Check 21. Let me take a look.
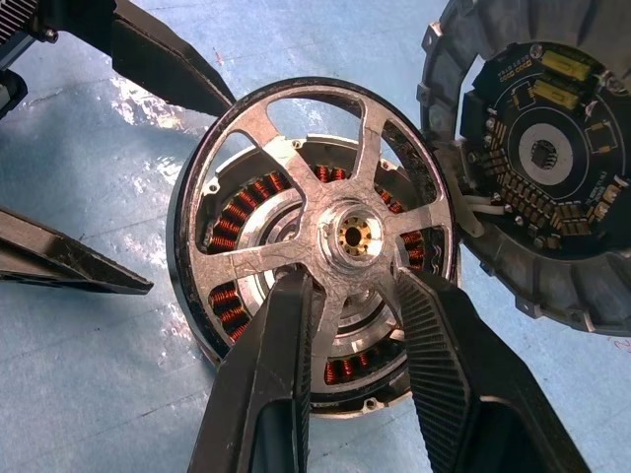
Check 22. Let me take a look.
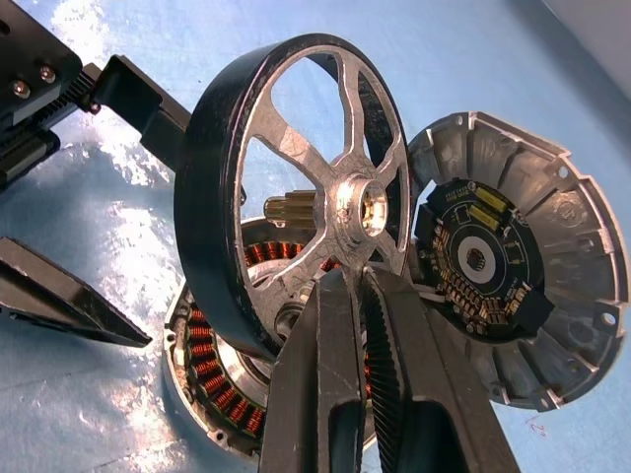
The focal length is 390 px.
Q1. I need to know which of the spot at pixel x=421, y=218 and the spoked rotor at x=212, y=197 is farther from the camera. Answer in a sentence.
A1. I think the spot at pixel x=421, y=218.

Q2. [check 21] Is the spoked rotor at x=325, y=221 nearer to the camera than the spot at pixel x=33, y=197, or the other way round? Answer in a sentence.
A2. Pretty sure it's the spoked rotor at x=325, y=221.

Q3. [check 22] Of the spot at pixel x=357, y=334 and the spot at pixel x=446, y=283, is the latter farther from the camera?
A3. Yes

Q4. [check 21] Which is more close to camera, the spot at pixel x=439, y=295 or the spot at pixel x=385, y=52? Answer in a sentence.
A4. It's the spot at pixel x=439, y=295.

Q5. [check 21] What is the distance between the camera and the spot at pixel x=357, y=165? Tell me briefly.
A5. Around 4 inches.

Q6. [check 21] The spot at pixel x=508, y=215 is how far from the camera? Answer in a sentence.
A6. The depth is 5 inches.

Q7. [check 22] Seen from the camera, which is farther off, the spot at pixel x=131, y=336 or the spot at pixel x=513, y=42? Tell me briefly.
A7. The spot at pixel x=513, y=42.

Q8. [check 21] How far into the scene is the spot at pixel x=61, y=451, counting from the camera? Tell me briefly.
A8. Depth: 5 inches.

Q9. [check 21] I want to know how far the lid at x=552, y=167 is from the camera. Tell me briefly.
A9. Close to 4 inches.

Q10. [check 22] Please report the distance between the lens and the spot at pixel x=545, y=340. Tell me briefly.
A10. About 4 inches.

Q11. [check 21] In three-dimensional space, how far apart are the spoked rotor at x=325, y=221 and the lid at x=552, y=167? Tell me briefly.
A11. Roughly 2 inches.

